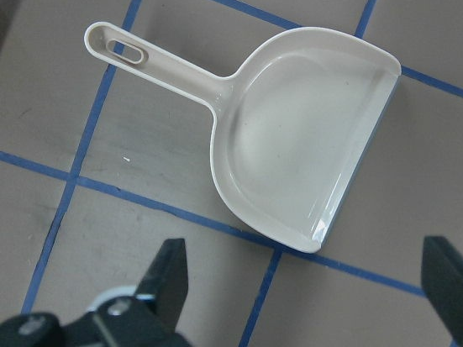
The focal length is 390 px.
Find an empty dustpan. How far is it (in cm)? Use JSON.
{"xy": [302, 146], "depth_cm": 43.6}
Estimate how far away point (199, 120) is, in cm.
43.1
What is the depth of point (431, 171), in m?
0.452
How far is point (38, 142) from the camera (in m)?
0.419
